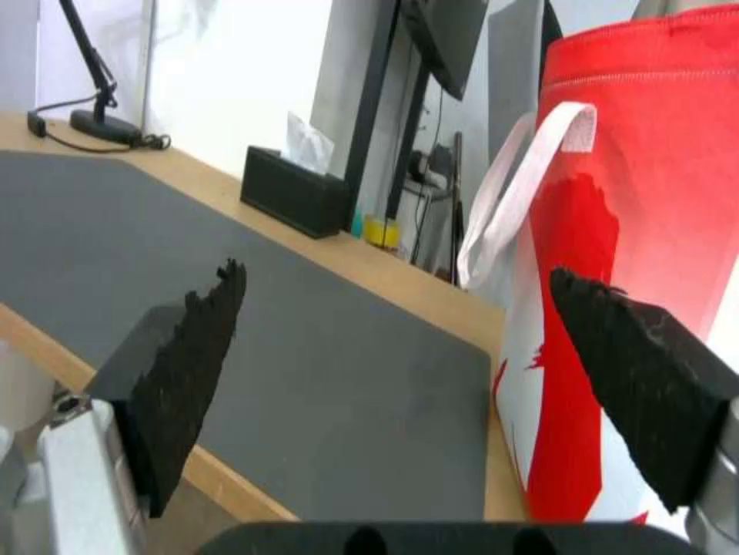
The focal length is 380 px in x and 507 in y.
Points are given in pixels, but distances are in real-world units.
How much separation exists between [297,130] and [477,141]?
221.9 cm

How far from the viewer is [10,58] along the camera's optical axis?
43.60 inches

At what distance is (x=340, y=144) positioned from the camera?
1122mm

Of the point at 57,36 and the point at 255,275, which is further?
the point at 57,36

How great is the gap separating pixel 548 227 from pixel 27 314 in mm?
463

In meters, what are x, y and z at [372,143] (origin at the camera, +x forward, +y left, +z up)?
(1.215, -0.002, 0.322)

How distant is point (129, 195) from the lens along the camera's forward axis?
646mm

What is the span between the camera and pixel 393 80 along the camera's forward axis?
1247 millimetres

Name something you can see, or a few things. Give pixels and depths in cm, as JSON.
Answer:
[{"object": "black tissue box", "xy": [296, 201], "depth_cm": 85.0}, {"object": "bag", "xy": [639, 184], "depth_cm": 21.9}]

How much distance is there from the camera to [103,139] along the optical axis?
2.943 ft

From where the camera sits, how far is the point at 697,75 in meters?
0.193

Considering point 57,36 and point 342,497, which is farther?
point 57,36

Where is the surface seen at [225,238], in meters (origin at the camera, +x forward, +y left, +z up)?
(0.642, 0.255, 0.048)

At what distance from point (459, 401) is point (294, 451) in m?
0.227

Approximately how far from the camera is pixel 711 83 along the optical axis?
7.49 inches

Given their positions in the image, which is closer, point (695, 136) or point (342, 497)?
point (695, 136)

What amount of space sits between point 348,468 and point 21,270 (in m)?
0.374

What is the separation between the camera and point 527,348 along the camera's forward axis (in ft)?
1.033
